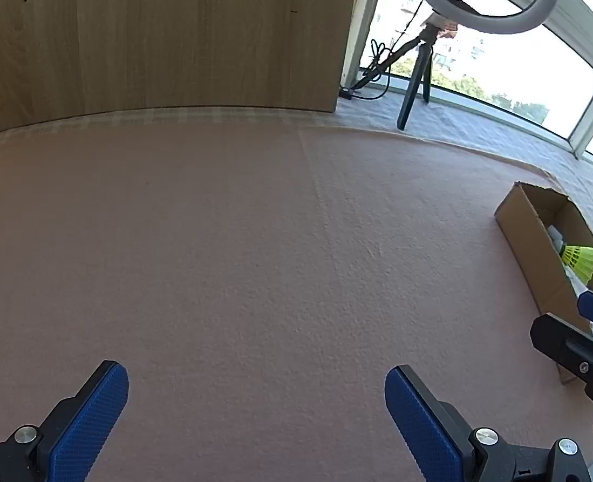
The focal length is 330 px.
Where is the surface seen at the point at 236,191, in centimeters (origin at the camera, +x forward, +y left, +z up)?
(33.4, 6.1, 5.1)

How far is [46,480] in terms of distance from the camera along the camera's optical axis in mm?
42

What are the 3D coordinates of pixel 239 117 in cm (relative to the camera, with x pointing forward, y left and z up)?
(43.1, 7.4, 17.1)

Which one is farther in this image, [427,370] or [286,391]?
[427,370]

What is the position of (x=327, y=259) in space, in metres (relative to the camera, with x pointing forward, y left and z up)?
(0.300, -0.028, -0.016)

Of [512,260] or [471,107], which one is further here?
[471,107]

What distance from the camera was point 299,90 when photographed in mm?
454

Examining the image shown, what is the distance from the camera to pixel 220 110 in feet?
1.429

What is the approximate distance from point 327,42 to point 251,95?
0.136m

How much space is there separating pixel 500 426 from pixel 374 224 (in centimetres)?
24.0

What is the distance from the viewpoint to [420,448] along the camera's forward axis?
0.077 metres

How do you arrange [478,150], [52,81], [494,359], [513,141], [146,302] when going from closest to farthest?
[146,302], [494,359], [52,81], [478,150], [513,141]

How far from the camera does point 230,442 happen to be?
7.36 inches

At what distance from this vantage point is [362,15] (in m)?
0.453

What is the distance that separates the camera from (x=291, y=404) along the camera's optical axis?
0.212 metres

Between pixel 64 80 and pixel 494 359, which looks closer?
pixel 494 359

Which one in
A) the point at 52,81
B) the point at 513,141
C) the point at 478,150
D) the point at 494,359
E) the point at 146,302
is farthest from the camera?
the point at 513,141

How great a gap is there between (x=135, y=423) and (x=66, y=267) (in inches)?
5.96

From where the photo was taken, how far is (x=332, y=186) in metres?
0.368

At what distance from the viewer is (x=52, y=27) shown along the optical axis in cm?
28.7

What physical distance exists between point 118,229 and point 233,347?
0.156m

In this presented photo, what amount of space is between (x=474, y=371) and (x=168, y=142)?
1.355 ft

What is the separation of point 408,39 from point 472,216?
342 mm
